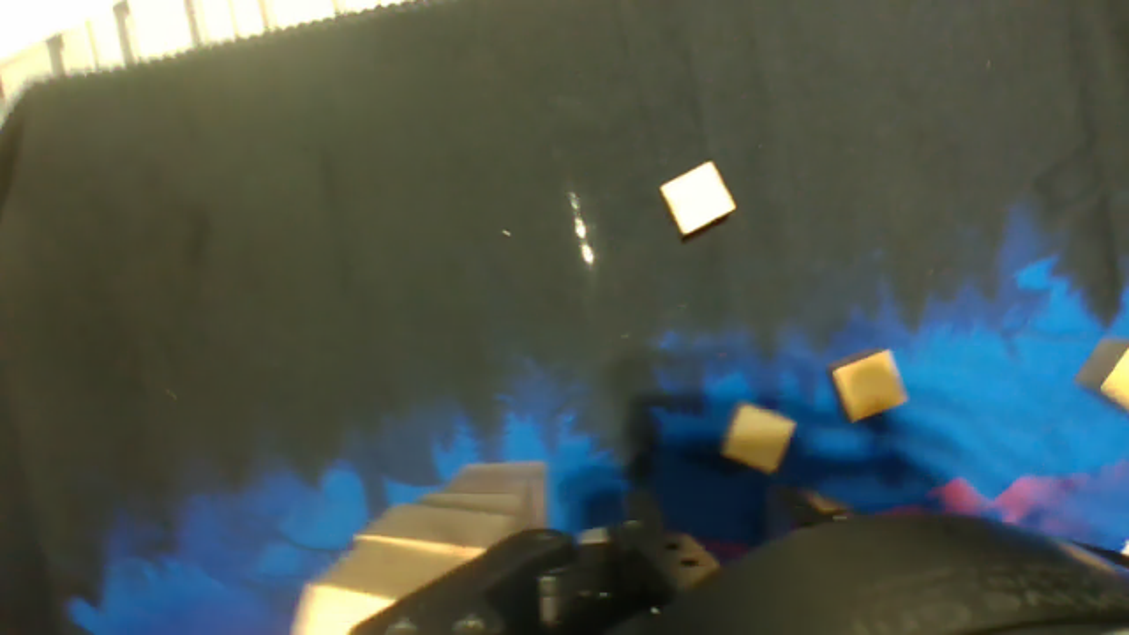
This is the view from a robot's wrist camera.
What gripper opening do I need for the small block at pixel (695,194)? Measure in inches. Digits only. 1.3
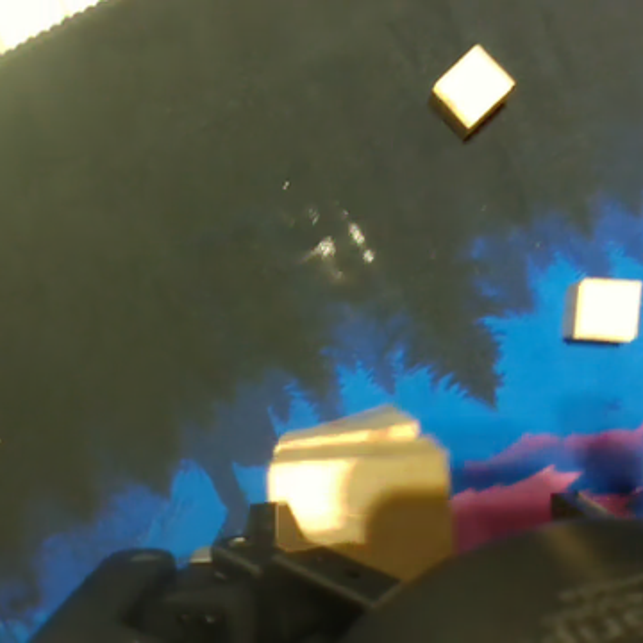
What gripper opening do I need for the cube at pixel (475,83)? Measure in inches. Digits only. 1.4
